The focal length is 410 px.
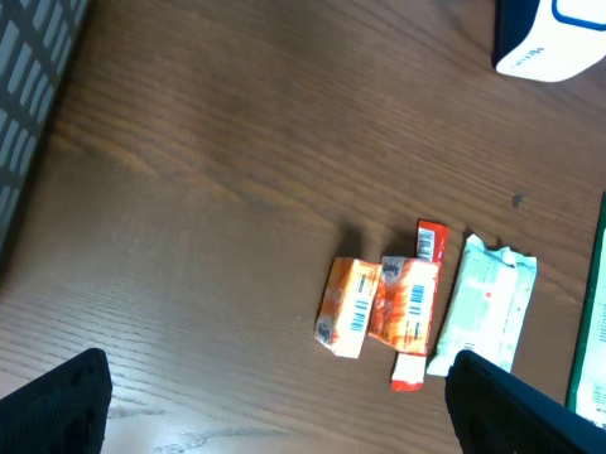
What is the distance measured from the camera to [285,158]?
35.8 cm

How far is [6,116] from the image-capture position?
0.200 meters

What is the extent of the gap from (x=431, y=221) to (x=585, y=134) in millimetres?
208

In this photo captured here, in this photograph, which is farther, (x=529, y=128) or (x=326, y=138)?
(x=529, y=128)

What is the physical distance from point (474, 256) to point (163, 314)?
11.24 inches

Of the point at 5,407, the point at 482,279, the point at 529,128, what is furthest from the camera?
the point at 529,128

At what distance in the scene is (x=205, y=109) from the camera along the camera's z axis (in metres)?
0.339

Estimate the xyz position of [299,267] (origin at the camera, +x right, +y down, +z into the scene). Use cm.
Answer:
(-0.4, 3.6, 35.9)

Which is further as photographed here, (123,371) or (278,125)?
(278,125)

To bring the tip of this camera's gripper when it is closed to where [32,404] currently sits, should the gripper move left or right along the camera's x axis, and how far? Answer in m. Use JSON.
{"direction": "left", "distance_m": 0.037}

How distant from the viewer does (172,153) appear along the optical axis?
331 millimetres

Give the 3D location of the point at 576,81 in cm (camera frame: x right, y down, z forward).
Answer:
(28.8, -15.5, 45.1)

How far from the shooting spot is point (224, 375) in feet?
1.111

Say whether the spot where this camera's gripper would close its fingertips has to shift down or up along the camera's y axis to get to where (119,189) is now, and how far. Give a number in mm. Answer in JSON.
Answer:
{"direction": "up", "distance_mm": 64}

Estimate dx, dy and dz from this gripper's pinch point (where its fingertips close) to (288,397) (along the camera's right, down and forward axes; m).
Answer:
(-0.006, 0.114, 0.259)

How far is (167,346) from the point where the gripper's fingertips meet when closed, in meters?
0.261

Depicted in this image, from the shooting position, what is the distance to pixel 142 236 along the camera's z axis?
0.322 m

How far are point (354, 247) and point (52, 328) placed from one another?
256 millimetres

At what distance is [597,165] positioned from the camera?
45.6cm

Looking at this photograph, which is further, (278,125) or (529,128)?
(529,128)

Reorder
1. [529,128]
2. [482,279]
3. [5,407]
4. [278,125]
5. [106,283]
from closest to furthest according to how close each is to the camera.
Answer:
[5,407]
[106,283]
[278,125]
[482,279]
[529,128]

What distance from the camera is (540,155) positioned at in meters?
0.435

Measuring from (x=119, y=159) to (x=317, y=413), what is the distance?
27.3cm

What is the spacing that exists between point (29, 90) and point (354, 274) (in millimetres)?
244

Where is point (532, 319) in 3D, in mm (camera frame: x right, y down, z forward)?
(230, 94, 427)

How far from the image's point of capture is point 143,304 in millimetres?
322

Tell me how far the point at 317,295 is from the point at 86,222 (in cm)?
20.0
